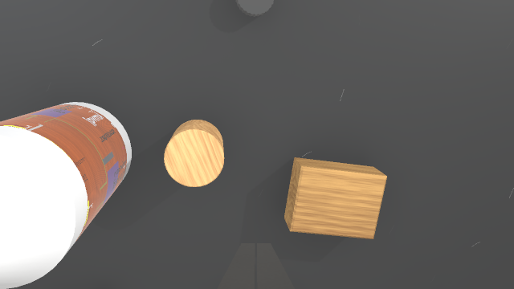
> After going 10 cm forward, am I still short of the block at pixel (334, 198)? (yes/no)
yes
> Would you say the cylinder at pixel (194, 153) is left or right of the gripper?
left
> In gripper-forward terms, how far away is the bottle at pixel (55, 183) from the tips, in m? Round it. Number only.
0.02
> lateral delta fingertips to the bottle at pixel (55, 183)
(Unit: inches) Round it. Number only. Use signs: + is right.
-3
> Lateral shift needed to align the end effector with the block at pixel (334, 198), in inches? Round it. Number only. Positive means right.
+2
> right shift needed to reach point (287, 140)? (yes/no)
yes
